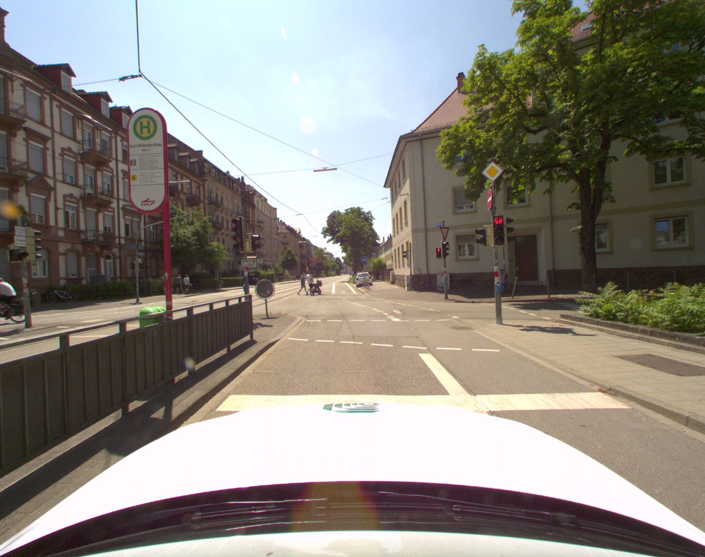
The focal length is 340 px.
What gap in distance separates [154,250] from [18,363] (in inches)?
1585

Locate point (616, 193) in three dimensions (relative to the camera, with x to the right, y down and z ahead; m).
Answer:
(13.85, -4.42, 18.27)

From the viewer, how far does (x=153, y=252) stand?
3744 centimetres

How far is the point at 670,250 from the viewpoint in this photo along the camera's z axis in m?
17.1

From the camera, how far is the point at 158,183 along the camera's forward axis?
4.52 metres

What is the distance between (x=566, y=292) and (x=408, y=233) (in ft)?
35.4

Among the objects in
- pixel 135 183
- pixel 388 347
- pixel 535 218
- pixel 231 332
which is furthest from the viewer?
pixel 535 218

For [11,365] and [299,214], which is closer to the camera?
[11,365]

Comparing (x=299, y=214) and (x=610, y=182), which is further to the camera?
(x=299, y=214)

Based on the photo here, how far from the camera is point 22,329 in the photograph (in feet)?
35.4

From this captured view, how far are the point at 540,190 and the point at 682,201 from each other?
20.0 feet

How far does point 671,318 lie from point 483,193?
16211 mm

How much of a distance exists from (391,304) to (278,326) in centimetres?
771

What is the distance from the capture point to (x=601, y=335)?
7.49 metres

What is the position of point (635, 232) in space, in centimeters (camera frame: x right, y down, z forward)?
(1448, -236, 1791)

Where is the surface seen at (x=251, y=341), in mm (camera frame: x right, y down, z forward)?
(-2183, 1320, 7347)

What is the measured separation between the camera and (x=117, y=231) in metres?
31.7

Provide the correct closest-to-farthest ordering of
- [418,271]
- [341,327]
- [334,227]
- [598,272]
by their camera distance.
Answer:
1. [341,327]
2. [598,272]
3. [418,271]
4. [334,227]

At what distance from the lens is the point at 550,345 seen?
693 cm

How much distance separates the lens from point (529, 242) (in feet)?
69.5

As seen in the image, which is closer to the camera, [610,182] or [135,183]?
[135,183]

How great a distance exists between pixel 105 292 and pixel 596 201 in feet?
105

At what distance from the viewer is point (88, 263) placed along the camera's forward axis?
28.5 meters
